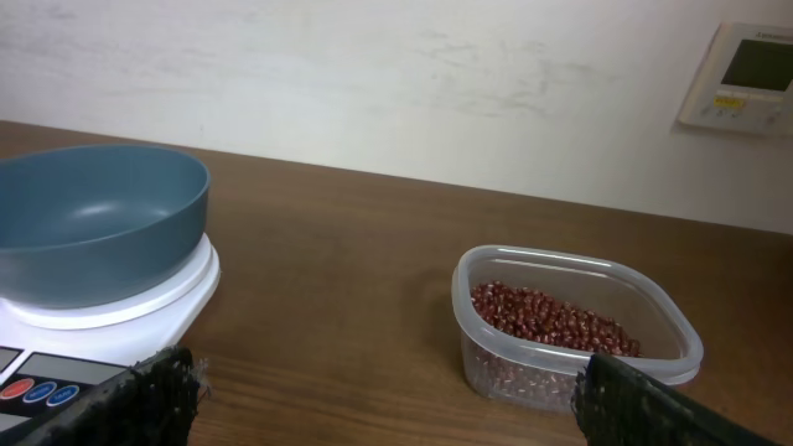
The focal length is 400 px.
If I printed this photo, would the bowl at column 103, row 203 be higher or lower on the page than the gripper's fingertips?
higher

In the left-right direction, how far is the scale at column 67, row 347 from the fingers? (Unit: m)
0.217 metres to the left

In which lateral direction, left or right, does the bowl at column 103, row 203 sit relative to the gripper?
left

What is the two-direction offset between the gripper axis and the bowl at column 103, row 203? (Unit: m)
0.262 metres to the left, 0.062 metres down

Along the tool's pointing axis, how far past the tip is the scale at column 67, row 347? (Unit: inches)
approx. 5.2 inches

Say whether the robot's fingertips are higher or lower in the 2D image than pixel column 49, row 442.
higher

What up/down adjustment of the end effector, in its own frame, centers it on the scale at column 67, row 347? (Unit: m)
0.114 metres down

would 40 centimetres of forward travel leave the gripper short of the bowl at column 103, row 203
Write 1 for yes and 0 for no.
0

